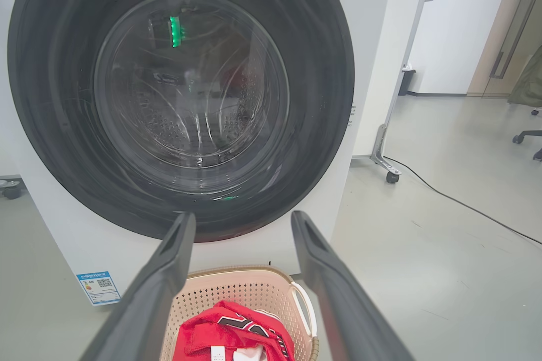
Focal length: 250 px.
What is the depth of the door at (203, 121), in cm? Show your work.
Physical size ≈ 46.8 cm
Endpoints: (20, 121), (348, 121)
Size in the image = 348 - 20 = 328 px
Distance = focal length · physical size / size in the image = 250 · 46.8 / 328 = 35.7 cm
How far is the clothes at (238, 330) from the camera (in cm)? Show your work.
Physical size ≈ 19.8 cm
Endpoints: (178, 330), (286, 330)
Size in the image = 286 - 178 = 108 px
Distance = focal length · physical size / size in the image = 250 · 19.8 / 108 = 45.8 cm
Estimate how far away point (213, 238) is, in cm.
45.2
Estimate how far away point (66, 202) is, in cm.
41.7
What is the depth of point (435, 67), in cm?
276.2
